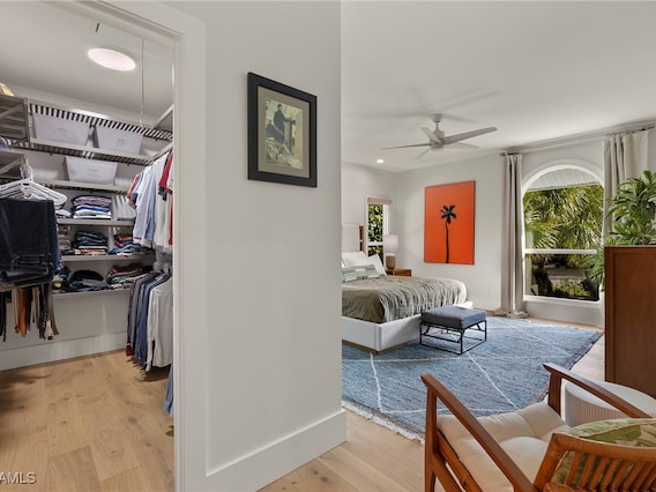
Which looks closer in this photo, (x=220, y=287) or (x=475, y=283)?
(x=220, y=287)

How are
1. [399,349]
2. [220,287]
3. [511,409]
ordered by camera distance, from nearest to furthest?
[220,287] < [511,409] < [399,349]

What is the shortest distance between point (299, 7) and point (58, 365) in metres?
3.64

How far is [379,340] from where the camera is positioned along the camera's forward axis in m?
3.62

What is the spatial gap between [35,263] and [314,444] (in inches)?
94.5

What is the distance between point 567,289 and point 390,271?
274cm

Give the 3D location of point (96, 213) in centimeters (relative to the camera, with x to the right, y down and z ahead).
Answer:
(-227, -32, 339)

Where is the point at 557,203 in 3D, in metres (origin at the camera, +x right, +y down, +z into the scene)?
(3.63, -0.66, 5.52)

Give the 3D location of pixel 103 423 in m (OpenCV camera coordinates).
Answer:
(-1.44, 1.14, 2.22)

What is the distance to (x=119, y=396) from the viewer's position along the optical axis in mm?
2591

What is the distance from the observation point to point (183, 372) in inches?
57.2

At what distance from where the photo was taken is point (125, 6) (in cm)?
131

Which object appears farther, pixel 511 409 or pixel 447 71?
pixel 447 71

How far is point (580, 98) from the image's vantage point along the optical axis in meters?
3.72

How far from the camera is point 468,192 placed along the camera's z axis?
6235 millimetres

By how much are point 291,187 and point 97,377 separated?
254cm

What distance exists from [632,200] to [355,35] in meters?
2.57

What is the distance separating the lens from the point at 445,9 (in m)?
2.28

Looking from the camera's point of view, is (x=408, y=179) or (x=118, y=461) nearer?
(x=118, y=461)

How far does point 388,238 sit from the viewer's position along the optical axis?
658 cm

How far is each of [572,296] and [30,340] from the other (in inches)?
270

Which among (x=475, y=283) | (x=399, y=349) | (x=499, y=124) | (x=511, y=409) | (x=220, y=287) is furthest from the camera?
(x=475, y=283)

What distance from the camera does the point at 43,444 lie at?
199 centimetres
